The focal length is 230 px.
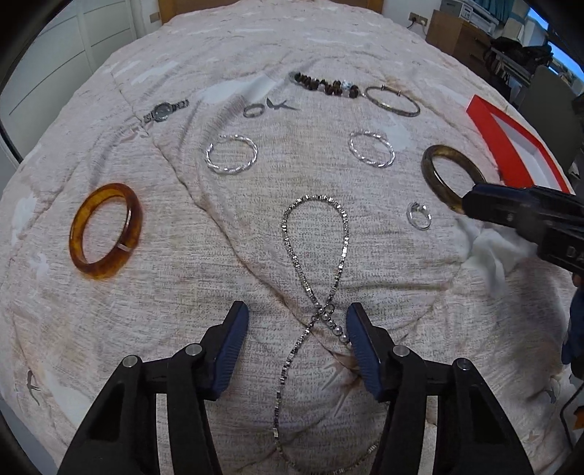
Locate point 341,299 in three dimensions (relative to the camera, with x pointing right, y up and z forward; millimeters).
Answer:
(23, -26, 113)

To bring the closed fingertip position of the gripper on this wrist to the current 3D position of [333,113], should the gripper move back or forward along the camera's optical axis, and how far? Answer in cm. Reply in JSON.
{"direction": "forward", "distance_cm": 4.6}

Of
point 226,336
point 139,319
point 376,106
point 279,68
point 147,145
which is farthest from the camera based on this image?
point 279,68

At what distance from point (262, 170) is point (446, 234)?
0.134 meters

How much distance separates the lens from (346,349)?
10.3 cm

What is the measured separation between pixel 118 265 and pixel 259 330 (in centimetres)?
10.8

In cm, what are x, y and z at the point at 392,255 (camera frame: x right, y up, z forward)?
(5.6, -0.4, 12.2)

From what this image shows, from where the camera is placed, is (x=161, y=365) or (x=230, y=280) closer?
(x=161, y=365)

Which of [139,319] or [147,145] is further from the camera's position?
[147,145]

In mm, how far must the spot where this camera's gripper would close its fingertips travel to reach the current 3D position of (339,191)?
77

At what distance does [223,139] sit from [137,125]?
12.4 cm

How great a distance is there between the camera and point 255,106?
0.177m

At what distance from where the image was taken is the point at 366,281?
116mm

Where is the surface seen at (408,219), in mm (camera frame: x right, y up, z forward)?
(73, 19, 133)

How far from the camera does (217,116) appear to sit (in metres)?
0.167

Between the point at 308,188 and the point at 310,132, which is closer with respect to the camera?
the point at 308,188

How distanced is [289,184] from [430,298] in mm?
112

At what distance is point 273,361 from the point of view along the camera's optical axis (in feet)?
0.329

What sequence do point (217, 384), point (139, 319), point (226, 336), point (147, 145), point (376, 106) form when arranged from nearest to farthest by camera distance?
point (217, 384) < point (226, 336) < point (139, 319) < point (147, 145) < point (376, 106)

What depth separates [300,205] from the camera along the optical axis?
13.4cm

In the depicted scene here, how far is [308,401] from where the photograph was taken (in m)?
0.092

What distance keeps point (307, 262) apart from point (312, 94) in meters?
0.179

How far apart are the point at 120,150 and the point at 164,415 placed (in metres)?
0.221

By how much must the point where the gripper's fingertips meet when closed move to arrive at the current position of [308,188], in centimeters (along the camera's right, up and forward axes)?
(0.8, 7.3, 0.8)

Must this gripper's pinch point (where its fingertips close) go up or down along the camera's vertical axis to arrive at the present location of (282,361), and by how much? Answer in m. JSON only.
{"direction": "down", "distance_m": 0.021}

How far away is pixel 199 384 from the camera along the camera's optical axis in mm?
60

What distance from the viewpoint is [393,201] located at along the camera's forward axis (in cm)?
13.9
